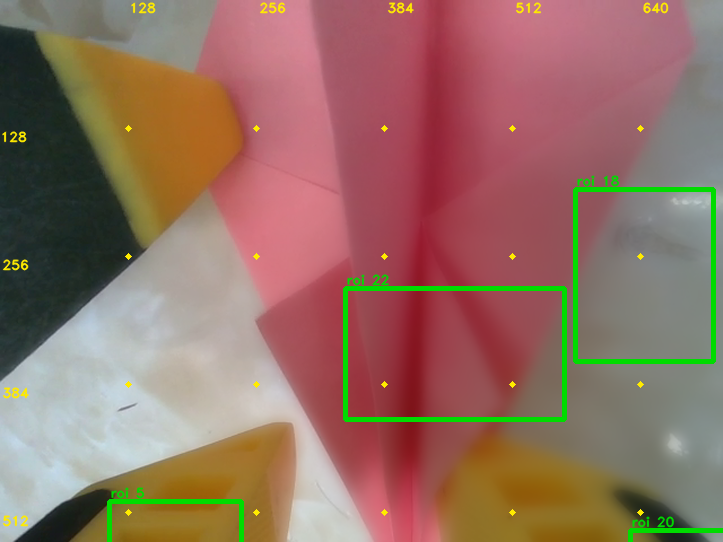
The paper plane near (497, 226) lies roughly 5cm from the fingertips.
